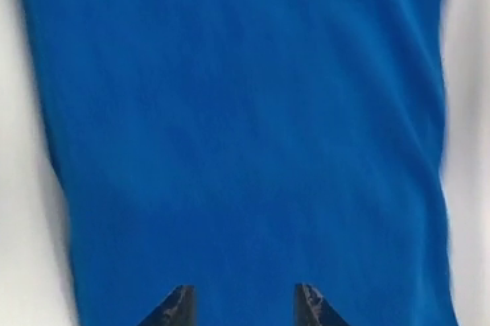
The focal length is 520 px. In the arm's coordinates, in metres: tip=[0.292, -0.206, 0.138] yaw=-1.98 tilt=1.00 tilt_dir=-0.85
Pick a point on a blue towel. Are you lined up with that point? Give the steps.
Blue towel: pixel (239, 74)
Spot straight below the gripper: (101, 264)
Offset right in the image ≈ 0.078 m
Offset up in the image ≈ 0.104 m
Image right, in the arm's axes = (cos(yaw), sin(yaw)) = (cos(-1.98), sin(-1.98)) = (-0.398, -0.917)
Image up, in the arm's axes = (-sin(yaw), cos(yaw)) = (0.917, -0.398)
Move = offset right × image right + offset up × image up = 0.078 × (-0.398, -0.917) + 0.104 × (0.917, -0.398) = (0.064, -0.113) m
Goal = tip + move = (0.292, -0.206) + (0.064, -0.113) = (0.356, -0.319) m
Distance to move = √(0.064² + (-0.113)²) = 0.130 m
Lined up (within 0.02 m)? 0.130 ≥ 0.02, so no
